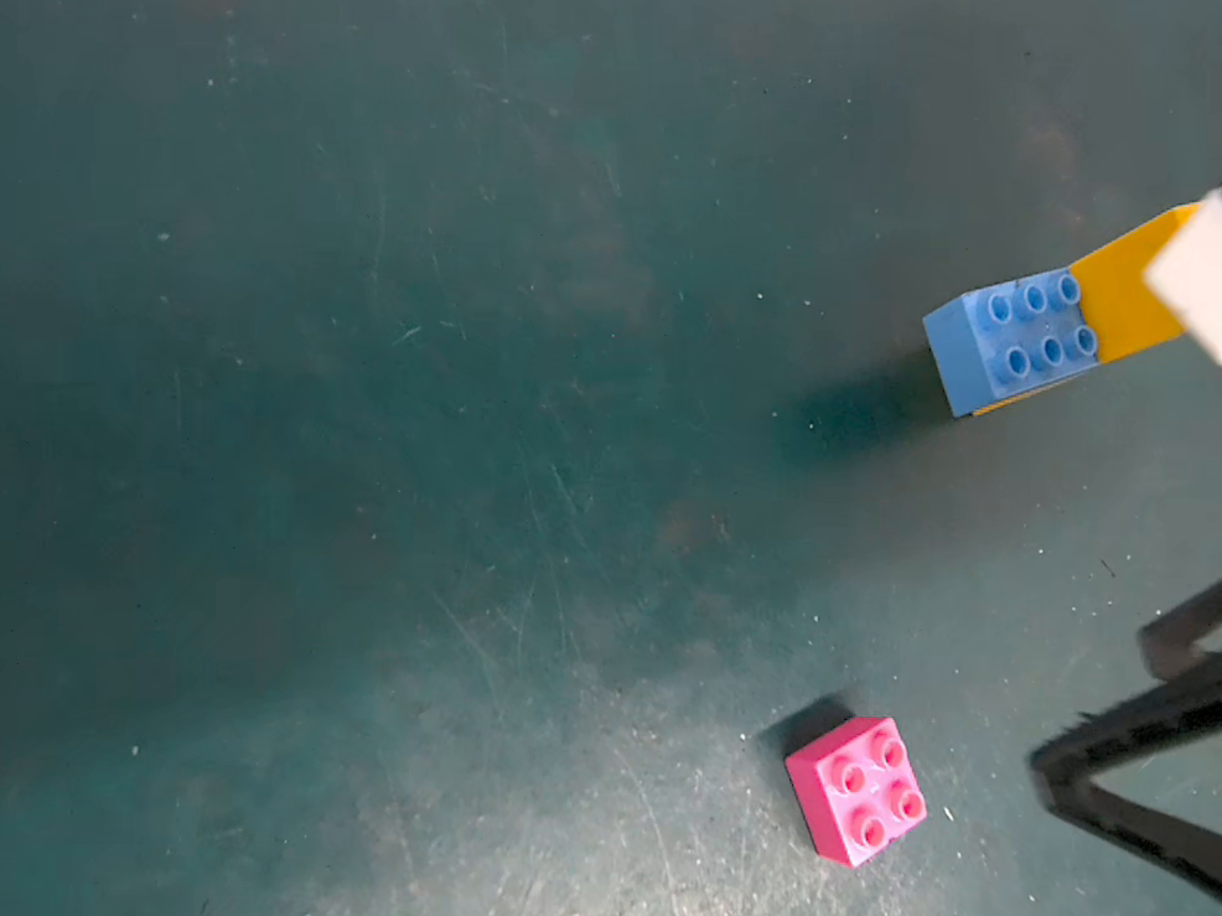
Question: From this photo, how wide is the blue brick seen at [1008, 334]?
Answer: 3.2 cm

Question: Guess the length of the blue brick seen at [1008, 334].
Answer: 4.8 cm

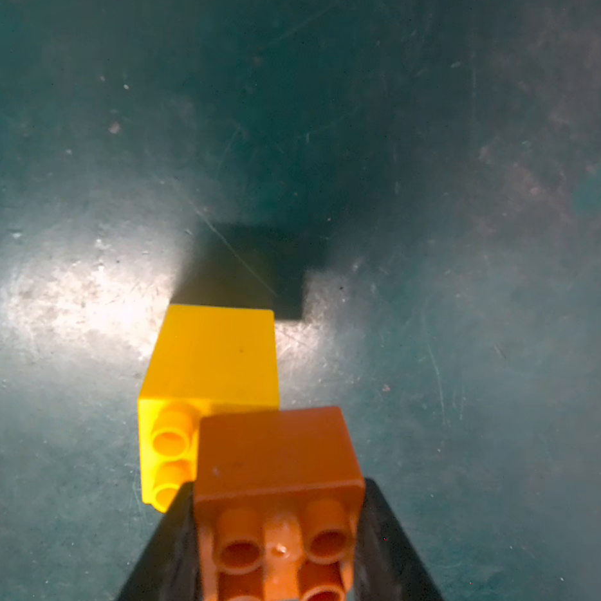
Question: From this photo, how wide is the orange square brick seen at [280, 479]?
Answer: 2.8 cm

